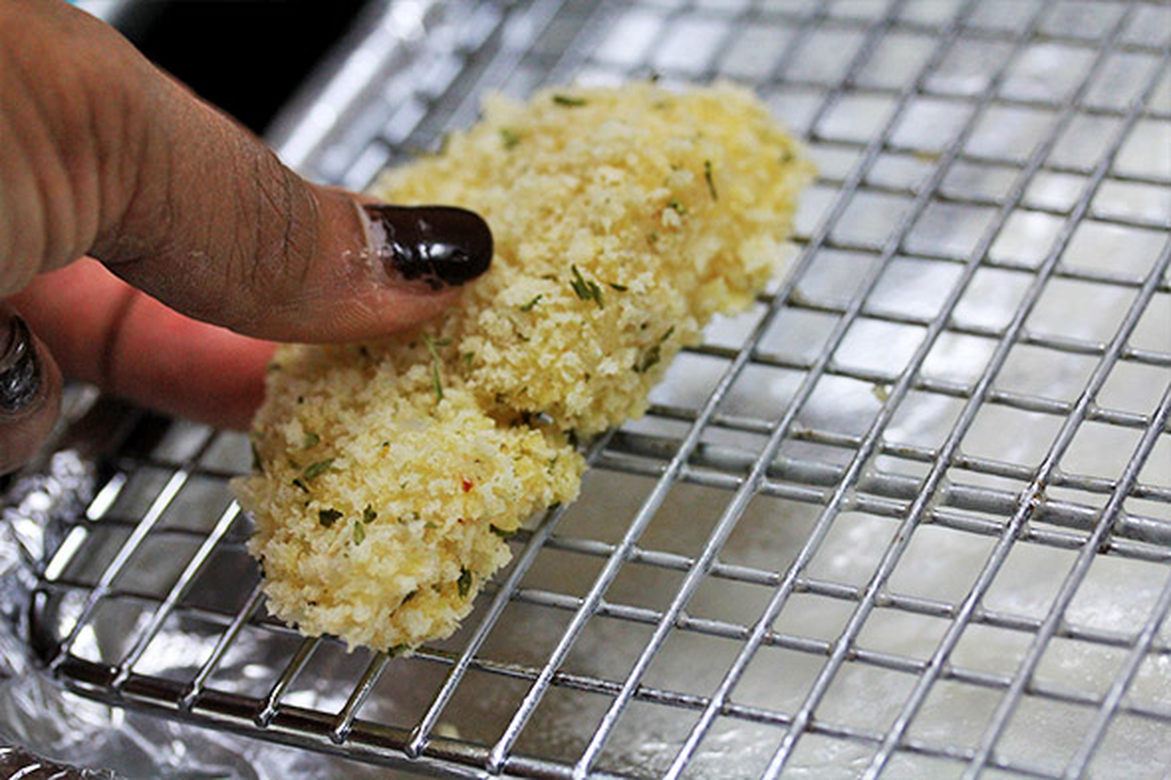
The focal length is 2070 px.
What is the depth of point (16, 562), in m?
0.307
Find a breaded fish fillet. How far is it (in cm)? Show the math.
Location: (511, 350)
Edge pixels: (276, 612), (741, 92)
Size in pixels = sqrt((741 - 276)**2 + (612 - 92)**2) = 698 px
Actual size ~ 9.5 cm
Depth = focal length * actual size / size in pixels = 2070 * 9.5 / 698 = 28.2 cm
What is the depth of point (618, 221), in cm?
28.6
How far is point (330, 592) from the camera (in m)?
0.260
